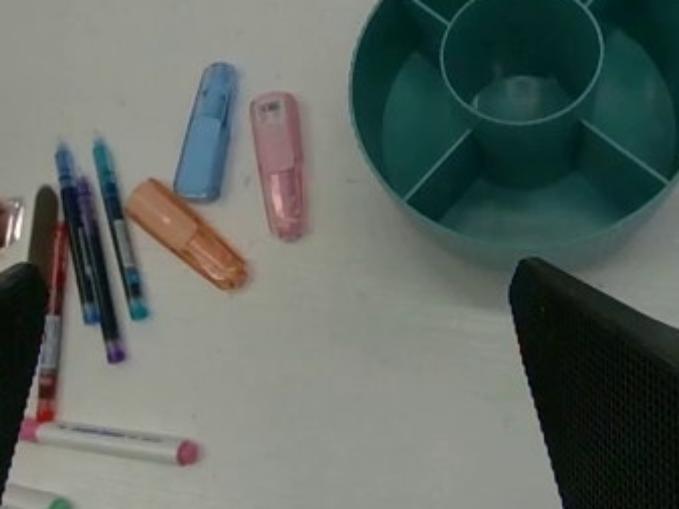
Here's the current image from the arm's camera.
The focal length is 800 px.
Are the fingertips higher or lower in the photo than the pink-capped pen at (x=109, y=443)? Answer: higher
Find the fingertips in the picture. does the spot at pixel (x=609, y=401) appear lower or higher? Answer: lower
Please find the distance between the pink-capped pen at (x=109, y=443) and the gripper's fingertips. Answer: 0.318 m
